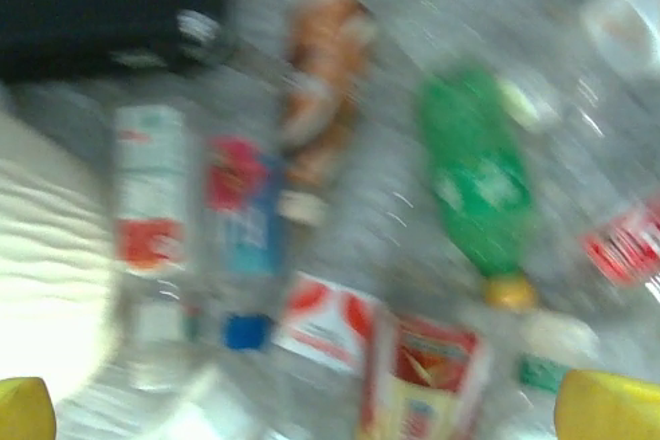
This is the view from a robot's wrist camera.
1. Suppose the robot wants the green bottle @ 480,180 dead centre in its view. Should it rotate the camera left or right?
Right.
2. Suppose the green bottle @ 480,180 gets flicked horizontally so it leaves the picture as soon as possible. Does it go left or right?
Right.
